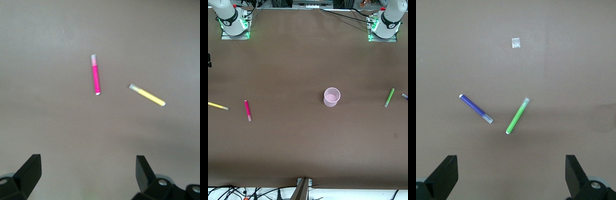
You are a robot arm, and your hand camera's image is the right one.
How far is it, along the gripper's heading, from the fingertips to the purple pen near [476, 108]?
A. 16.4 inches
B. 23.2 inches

A. 16.4 inches

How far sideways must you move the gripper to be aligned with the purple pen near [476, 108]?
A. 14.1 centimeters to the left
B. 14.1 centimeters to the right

A. 14.1 centimeters to the left

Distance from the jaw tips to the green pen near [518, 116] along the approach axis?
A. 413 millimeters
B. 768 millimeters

A. 413 millimeters

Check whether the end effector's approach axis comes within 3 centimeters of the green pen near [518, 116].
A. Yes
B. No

B. No

